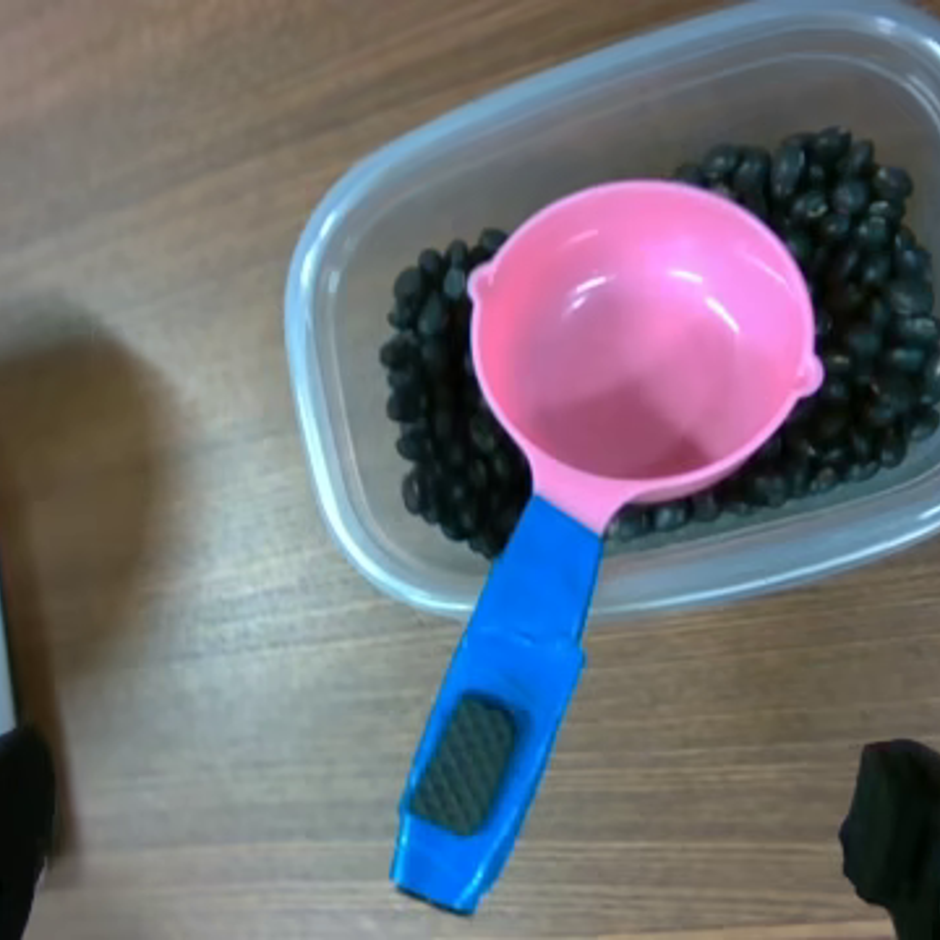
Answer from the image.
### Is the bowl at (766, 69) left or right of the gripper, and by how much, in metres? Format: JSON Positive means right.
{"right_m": 0.066}

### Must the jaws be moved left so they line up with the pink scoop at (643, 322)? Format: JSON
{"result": false}

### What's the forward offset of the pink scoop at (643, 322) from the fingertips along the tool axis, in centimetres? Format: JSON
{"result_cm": 13.8}

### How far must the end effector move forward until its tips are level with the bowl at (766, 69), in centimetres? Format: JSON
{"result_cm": 13.3}

